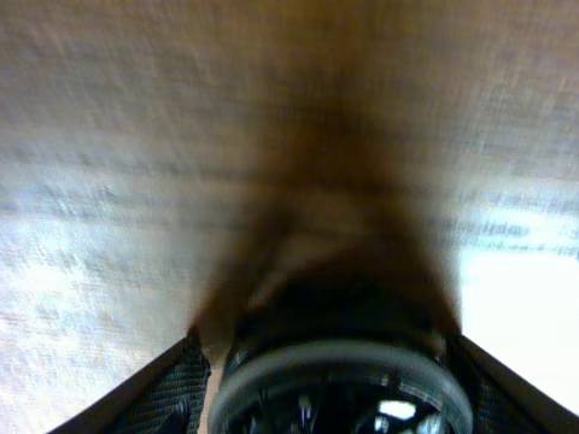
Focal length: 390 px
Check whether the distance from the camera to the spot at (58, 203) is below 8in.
yes

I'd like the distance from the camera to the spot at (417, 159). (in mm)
That's 71mm.

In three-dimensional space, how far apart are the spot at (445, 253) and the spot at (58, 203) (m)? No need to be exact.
~0.08m

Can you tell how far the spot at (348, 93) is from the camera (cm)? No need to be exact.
7cm, roughly.

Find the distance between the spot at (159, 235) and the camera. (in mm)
I'd estimate 84mm.

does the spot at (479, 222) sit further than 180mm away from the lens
no

